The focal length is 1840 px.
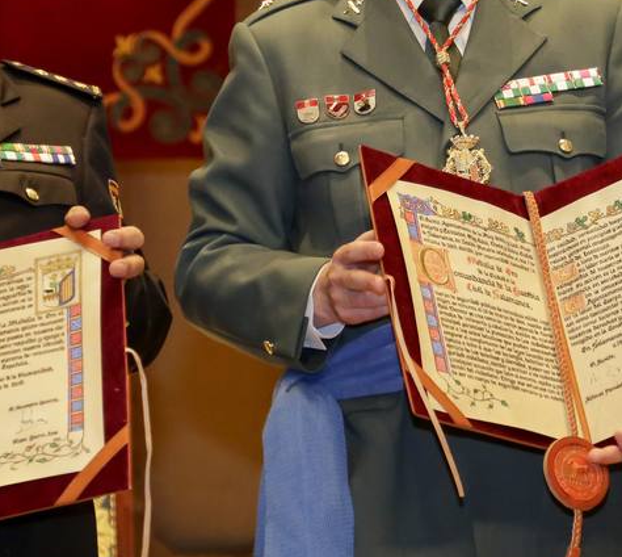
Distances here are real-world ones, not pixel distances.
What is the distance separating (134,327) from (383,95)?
1.81ft

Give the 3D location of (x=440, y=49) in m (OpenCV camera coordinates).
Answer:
(0.18, -0.32, 2.57)

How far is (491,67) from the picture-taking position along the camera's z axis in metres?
2.54

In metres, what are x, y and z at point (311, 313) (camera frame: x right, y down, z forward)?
(0.00, 0.04, 2.36)

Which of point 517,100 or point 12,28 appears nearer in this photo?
point 517,100

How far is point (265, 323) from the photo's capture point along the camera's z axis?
2.41 meters

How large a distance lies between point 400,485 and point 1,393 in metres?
0.55

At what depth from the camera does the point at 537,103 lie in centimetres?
252

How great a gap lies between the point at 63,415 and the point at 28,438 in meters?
0.06

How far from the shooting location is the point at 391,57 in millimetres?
2563

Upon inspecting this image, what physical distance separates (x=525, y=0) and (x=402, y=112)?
0.27 m

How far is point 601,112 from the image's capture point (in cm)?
256

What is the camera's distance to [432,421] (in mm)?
2135

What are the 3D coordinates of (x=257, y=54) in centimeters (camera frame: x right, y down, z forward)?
(-8, -32, 262)

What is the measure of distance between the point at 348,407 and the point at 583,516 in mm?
333

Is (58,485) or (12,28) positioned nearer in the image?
(58,485)

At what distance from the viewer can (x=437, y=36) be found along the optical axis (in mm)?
2593

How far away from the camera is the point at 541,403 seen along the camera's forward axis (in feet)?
7.32

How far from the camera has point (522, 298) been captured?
229cm

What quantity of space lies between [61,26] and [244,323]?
2.49 meters

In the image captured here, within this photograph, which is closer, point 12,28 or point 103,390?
point 103,390
